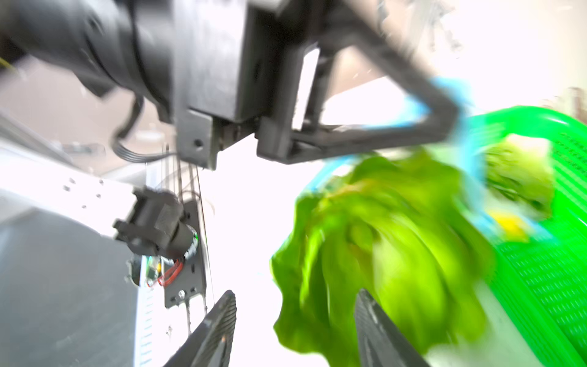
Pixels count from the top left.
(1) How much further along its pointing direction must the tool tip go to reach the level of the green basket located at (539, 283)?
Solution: ~15.2 centimeters.
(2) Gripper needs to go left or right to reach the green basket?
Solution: Right.
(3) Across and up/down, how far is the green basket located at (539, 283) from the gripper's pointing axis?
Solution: Right by 36.4 centimeters, down by 17.7 centimeters.
